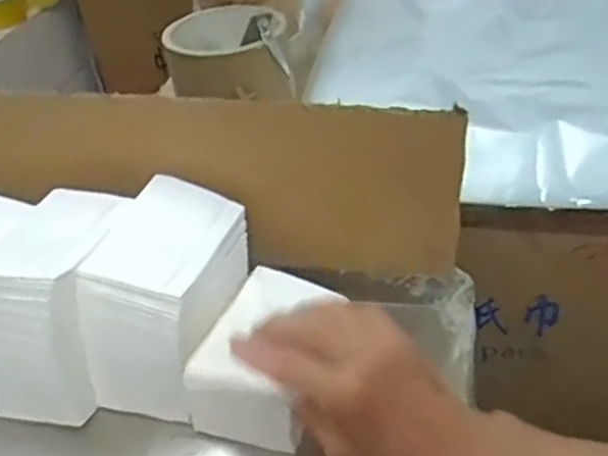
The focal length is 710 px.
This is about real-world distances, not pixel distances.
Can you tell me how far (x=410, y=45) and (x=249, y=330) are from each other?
39.3cm

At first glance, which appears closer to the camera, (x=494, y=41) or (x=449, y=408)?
(x=449, y=408)

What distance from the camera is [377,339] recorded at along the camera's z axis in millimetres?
377

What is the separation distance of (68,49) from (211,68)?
2.642 feet

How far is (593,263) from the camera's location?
0.593 meters

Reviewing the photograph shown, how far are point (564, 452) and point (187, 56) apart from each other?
382mm

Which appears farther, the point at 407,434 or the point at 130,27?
the point at 130,27

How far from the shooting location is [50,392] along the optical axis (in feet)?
1.445

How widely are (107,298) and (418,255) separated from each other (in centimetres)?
21.1

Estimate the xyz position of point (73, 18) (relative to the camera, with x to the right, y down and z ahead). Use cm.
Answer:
(-40.0, -36.4, 123.2)

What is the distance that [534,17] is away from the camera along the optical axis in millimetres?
719

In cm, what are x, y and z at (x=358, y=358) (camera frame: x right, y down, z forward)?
(2.7, 6.6, 35.5)

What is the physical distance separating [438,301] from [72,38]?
0.972 metres

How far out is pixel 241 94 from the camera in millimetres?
546

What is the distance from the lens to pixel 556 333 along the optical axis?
25.82 inches

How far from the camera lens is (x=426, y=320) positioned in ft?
1.636

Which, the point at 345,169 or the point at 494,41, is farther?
the point at 494,41

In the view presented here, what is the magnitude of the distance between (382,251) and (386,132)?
0.097 m

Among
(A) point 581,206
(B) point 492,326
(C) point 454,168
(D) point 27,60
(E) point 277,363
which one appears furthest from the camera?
(D) point 27,60

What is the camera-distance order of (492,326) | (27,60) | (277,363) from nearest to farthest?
(277,363) → (492,326) → (27,60)

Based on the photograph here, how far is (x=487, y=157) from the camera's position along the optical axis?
528mm

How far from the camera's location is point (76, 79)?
1274 millimetres

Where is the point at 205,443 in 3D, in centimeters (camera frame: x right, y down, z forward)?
(-6.2, 13.6, 44.9)
